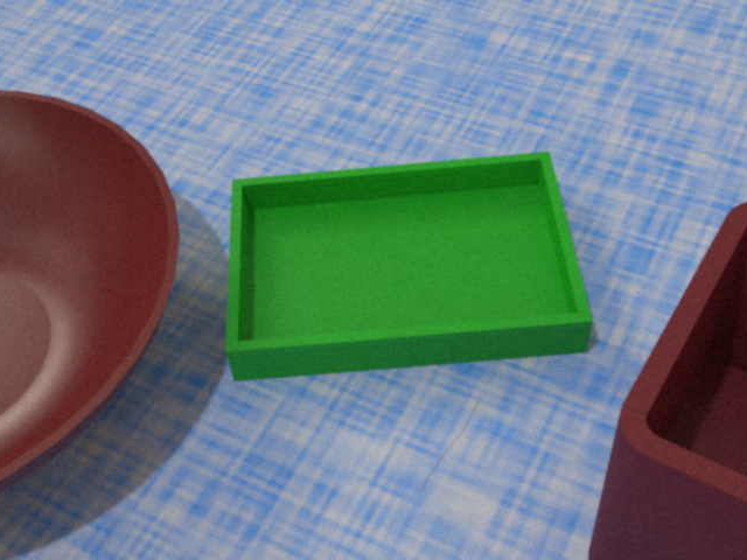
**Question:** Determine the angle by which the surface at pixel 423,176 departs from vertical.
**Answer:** 0°

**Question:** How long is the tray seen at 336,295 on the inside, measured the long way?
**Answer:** 10.4 cm

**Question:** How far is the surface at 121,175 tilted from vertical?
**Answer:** 33°

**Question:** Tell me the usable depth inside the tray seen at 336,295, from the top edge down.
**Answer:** 1.3 cm

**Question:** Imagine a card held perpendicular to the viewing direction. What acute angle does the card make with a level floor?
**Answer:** 40°

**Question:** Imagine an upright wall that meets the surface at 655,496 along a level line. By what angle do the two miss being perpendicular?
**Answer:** 90°

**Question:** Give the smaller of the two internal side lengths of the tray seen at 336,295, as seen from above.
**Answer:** 6.8 cm

